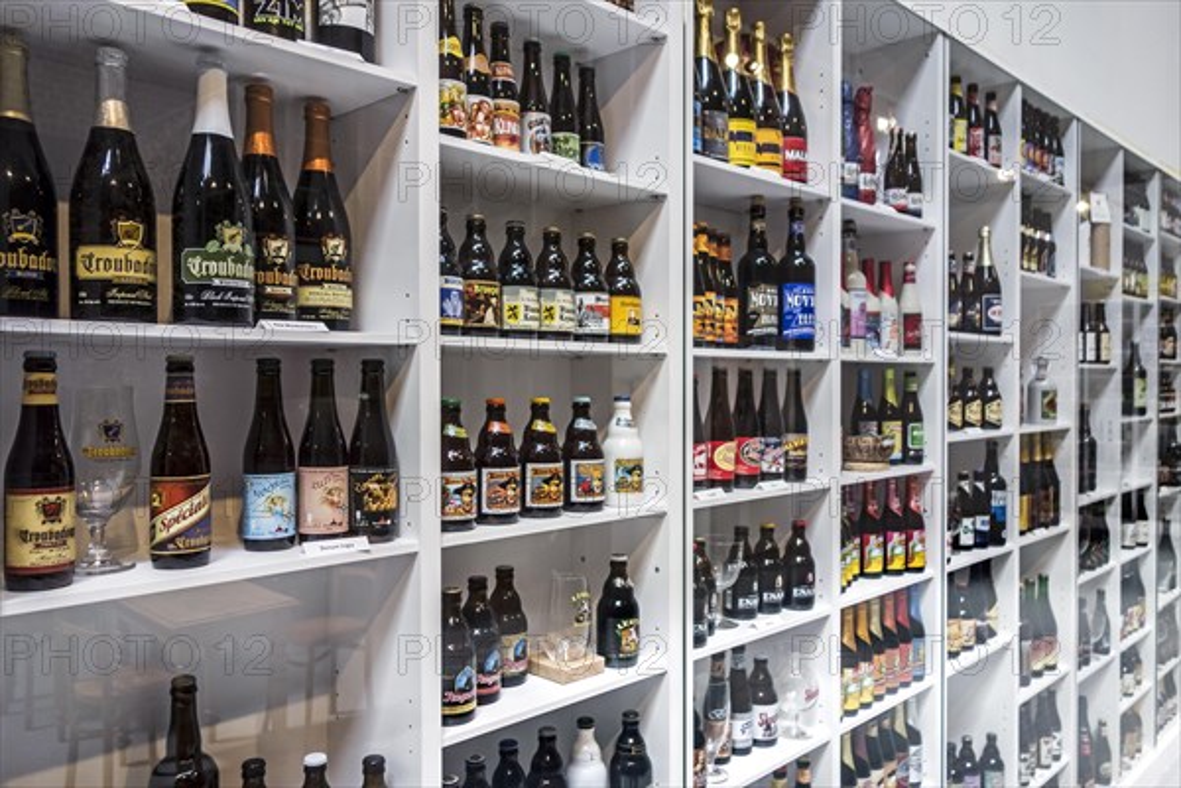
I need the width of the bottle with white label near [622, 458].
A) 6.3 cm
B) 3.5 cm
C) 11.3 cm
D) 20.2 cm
A)
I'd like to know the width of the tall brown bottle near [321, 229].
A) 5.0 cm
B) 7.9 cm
B)
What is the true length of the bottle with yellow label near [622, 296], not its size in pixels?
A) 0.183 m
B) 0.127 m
A)
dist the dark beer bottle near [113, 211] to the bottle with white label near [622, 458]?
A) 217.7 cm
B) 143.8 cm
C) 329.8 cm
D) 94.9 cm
D)
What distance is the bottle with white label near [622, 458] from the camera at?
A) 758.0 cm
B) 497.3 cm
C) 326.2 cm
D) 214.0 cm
D)
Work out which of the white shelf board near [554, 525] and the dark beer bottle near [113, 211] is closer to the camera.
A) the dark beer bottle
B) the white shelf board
A)
